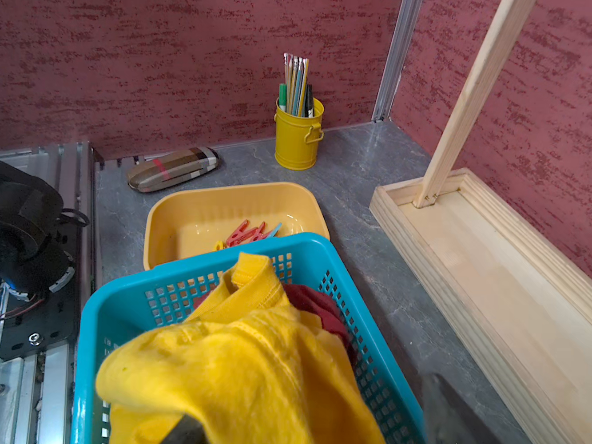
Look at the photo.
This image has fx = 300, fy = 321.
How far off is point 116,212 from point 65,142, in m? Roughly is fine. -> About 0.22 m
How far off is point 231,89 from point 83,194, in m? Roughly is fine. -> About 0.34 m
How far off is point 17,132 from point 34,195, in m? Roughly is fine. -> About 0.35 m
